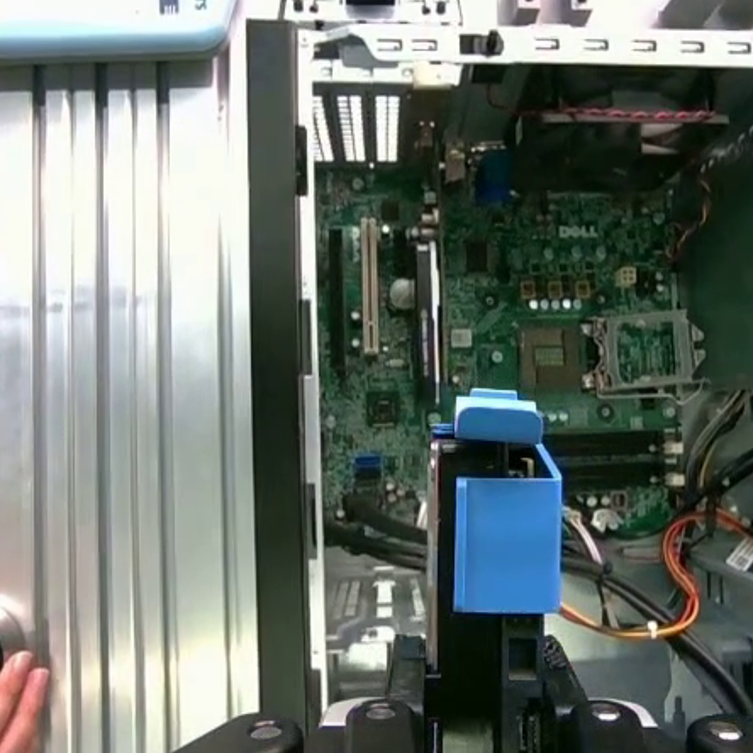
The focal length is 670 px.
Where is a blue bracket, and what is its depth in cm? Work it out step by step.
Location: (506, 516)
Opposite edges: (457, 502), (560, 502)
Span in pixels = 560 − 457 = 103 px
Physical span ≈ 1.9 cm
Distance = focal length × physical span / span in pixels = 670 × 1.9 / 103 = 12.4 cm
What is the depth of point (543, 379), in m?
0.44
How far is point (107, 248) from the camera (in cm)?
43.9
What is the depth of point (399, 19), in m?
0.33
